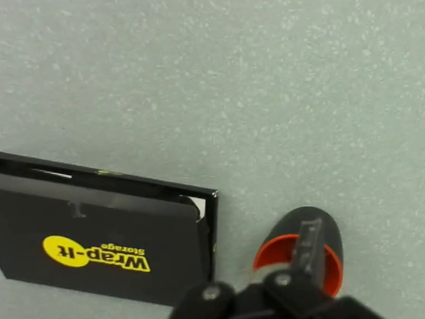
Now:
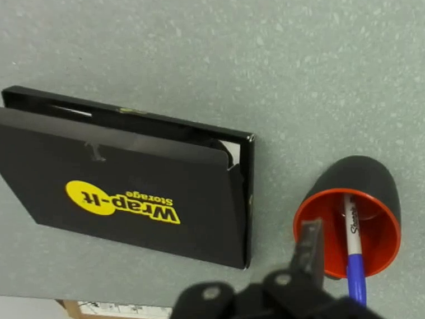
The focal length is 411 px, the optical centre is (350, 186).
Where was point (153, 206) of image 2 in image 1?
[125, 256]
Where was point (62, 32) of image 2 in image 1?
[49, 107]
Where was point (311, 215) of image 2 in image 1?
[268, 258]
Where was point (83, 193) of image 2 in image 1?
[59, 247]
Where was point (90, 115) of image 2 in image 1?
[70, 177]
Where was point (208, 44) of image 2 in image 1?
[179, 117]
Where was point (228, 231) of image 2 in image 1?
[194, 276]
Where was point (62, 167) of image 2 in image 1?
[42, 224]
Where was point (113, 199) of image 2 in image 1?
[88, 251]
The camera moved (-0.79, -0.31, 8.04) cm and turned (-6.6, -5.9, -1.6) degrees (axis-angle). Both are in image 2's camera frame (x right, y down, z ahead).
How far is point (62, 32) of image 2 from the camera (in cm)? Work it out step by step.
Same point in image 1: (49, 107)
Lens distortion: small
Without the rotation = (49, 107) rotated by (6.6, 5.9, 1.6) degrees = (105, 56)
Disparity in x = 105 - 62 = 43 px
Pixels from centre = 105 - 350 = -245 px
Depth = (focal length * move right - pixels from centre * move ahead) / disparity = (411 * (-0.79) - (-245) * 8.04) / 43 = (-324.69 - (-1969.8)) / 43 = 1645.11 / 43 = 38.3 cm
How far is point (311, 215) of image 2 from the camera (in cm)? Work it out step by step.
Same point in image 1: (268, 258)
Lens distortion: small
Without the rotation = (268, 258) rotated by (6.6, 5.9, 1.6) degrees = (311, 208)
Disparity in y = 208 - 215 = -7 px, too small to triangulate
Depth: about 36.5 cm
